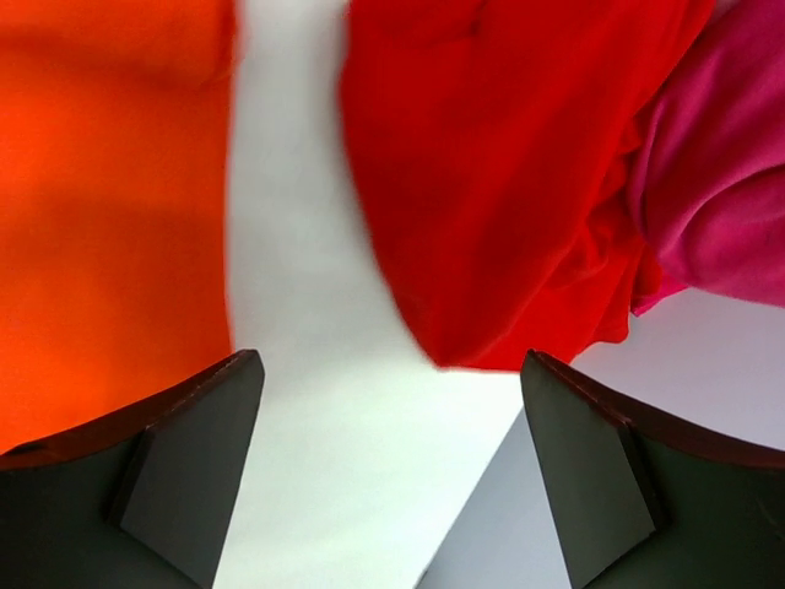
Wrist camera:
Q: How far does the red shirt at (515, 184) lie from the point of view of this shot in inches? Digits only.
A: 6.2
Q: Would the gripper have to move left or right to meet the red shirt at (515, 184)?
A: right
